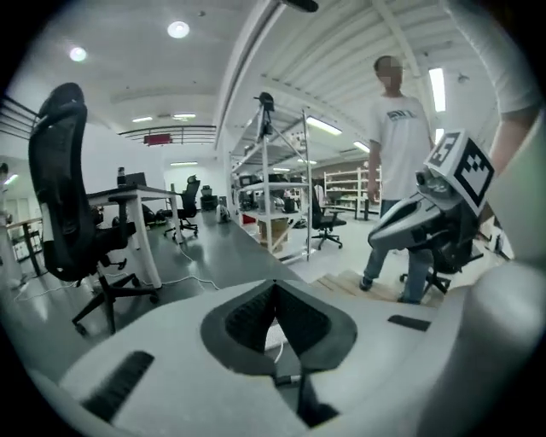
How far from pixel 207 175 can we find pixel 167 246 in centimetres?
517.4

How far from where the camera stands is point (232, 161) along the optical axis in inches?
110.41

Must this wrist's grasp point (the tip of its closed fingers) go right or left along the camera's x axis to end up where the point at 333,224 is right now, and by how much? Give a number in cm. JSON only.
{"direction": "right", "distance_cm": 95.5}

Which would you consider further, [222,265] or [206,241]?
[206,241]

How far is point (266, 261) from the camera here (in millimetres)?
1150

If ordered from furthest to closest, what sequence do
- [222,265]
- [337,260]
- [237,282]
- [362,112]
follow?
1. [362,112]
2. [337,260]
3. [222,265]
4. [237,282]

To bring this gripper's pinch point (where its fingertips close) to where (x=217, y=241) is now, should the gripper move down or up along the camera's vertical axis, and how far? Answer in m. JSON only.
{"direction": "down", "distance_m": 0.286}

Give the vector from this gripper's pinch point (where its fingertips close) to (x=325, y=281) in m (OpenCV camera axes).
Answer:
(0.428, 0.475, 0.852)

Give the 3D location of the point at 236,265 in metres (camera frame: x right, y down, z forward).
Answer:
(-0.324, 0.434, 1.093)

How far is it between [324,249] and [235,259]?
1483mm

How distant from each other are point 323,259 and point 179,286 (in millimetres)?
1710

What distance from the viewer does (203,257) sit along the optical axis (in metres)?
1.25

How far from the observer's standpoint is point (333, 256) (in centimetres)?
178.5

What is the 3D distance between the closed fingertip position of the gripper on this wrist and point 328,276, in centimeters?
112.7

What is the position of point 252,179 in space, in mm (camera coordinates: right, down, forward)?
(-294, -563, 1852)

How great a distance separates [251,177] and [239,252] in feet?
3.60

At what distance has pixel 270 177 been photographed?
1483 millimetres

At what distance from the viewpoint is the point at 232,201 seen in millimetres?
2888

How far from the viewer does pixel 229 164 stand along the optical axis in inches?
110.92

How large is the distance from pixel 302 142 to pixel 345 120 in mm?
2469

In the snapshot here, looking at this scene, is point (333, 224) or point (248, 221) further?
point (248, 221)

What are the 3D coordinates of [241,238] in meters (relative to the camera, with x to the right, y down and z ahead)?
(-0.458, 0.302, 1.808)

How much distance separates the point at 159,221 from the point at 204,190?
2778mm

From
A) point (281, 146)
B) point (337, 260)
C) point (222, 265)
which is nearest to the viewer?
point (222, 265)

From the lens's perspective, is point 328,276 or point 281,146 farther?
point 281,146

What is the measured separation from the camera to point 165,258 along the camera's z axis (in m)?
1.19

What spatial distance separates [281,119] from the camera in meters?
1.42
